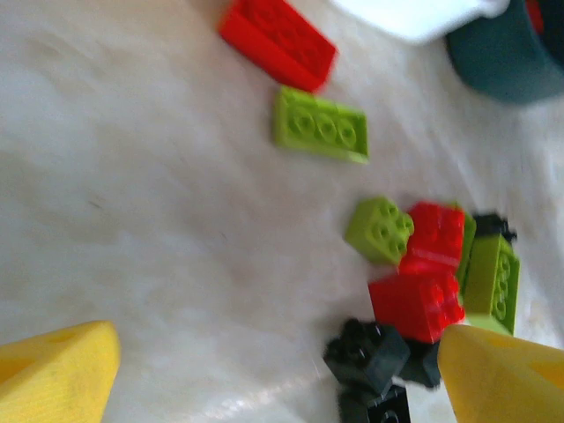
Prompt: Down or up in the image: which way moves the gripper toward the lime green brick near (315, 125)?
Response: Up.

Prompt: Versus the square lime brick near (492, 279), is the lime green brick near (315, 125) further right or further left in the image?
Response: Left.

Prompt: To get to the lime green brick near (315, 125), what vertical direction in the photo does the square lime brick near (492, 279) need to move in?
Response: Up.

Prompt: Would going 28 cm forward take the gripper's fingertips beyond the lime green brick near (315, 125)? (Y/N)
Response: Y.

